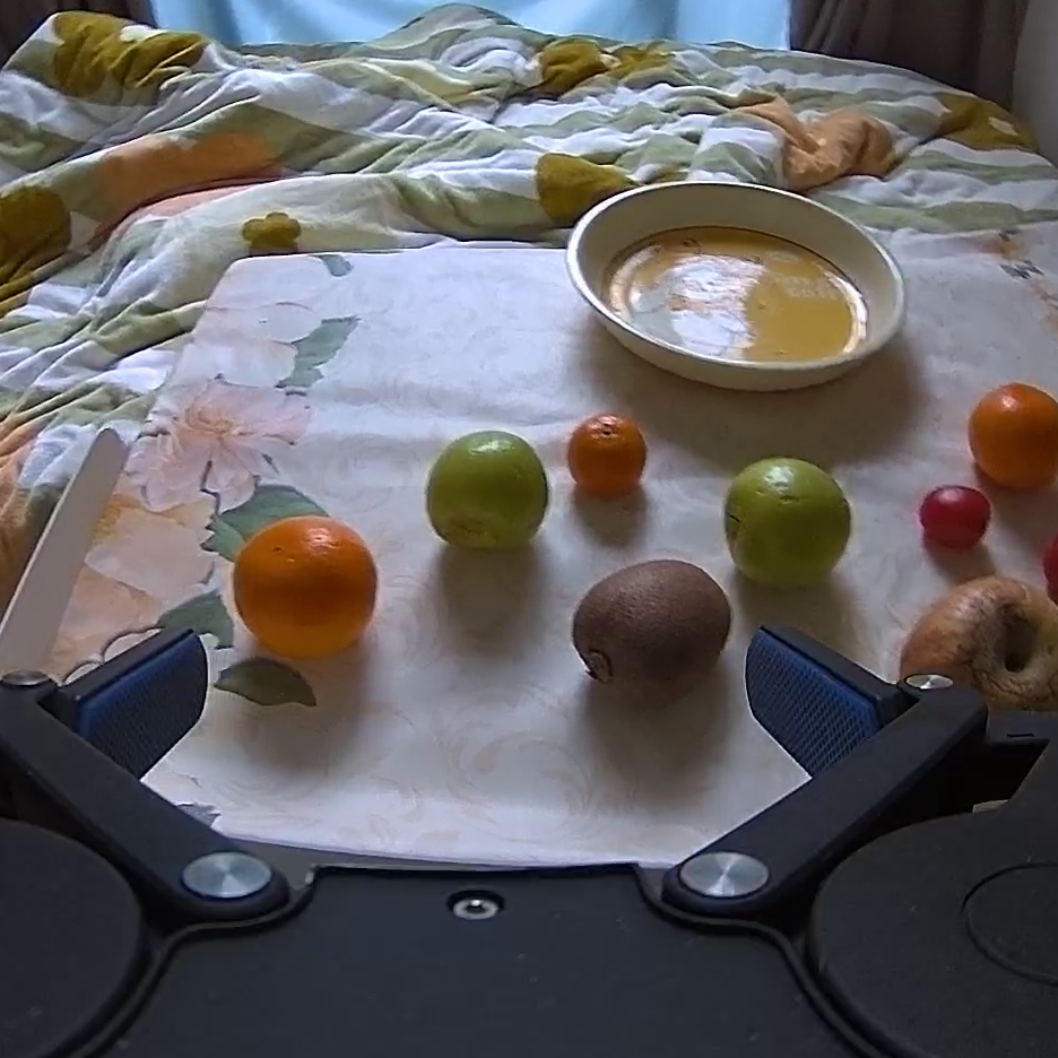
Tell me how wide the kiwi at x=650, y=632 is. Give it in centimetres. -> 5.4 centimetres wide.
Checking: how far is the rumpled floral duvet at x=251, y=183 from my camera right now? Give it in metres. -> About 0.981 metres.
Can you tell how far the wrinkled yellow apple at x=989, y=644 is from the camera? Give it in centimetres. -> Somewhere near 24.3 centimetres.
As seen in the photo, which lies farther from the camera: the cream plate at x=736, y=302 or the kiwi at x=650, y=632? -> The cream plate is further.
